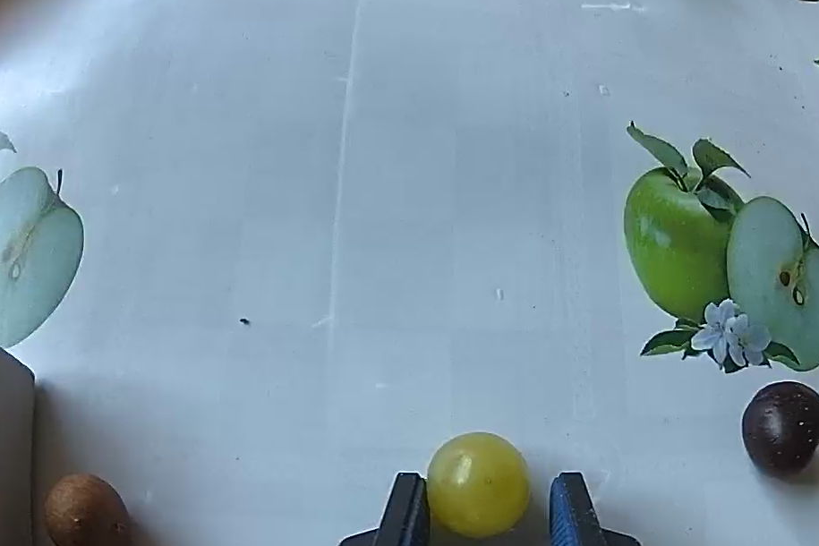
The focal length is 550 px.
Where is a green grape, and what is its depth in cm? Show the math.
Position in the image: (478, 483)
Edges: (473, 432), (483, 538)
Size in pixels = sqrt((483 - 473)^2 + (538 - 432)^2) = 106 px
Actual size ≈ 2.3 cm
Distance from the camera = focal length * actual size / size in pixels = 550 * 2.3 / 106 = 11.9 cm
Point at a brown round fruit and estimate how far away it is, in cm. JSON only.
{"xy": [85, 517], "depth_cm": 9.3}
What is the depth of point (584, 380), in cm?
14.2
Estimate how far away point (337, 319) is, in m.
0.135
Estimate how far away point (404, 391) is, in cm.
13.3
